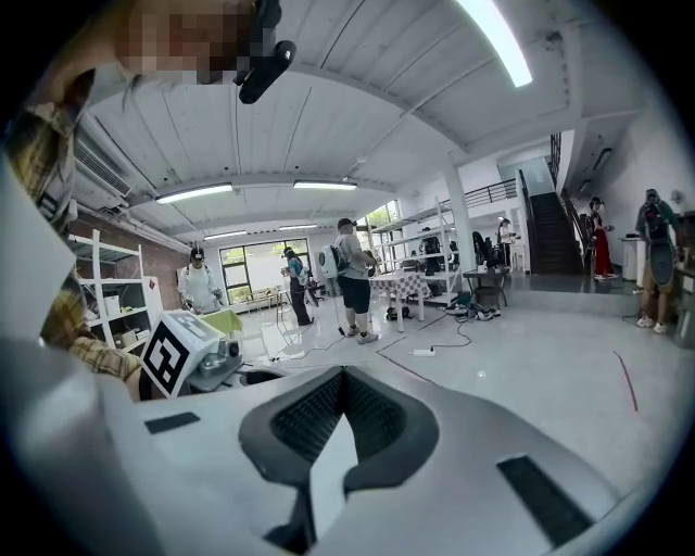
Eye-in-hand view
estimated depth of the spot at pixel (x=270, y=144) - 1.73 meters
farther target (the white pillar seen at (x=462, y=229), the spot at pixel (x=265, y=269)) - the spot at pixel (x=265, y=269)
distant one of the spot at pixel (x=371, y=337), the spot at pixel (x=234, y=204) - the spot at pixel (x=234, y=204)
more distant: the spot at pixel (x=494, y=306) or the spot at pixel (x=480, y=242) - the spot at pixel (x=480, y=242)
